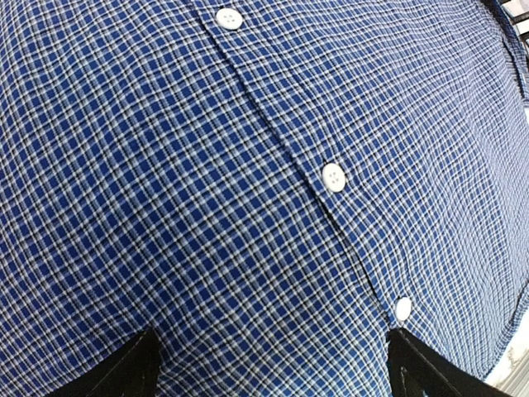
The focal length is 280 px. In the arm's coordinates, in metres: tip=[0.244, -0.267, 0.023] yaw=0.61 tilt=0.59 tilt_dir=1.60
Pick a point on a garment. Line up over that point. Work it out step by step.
Garment: pixel (171, 204)
Going straight down, the gripper lands at: (262, 337)
Gap right in the picture ≈ -0.033 m
Gap up in the picture ≈ 0.054 m
Picture right, in the arm's axes = (cos(yaw), sin(yaw)) = (cos(0.61), sin(0.61)) = (0.820, 0.573)
Picture up, in the arm's axes = (-sin(yaw), cos(yaw)) = (-0.573, 0.820)
Move = gap right · picture right + gap up · picture up = -0.033 · (0.820, 0.573) + 0.054 · (-0.573, 0.820) = (-0.058, 0.025) m
Target = tip + move = (0.244, -0.267) + (-0.058, 0.025) = (0.186, -0.242) m
Distance to move = √((-0.058)² + 0.025²) = 0.063 m
Lined up before moving (within 0.02 m)? 0.063 ≥ 0.02, so no
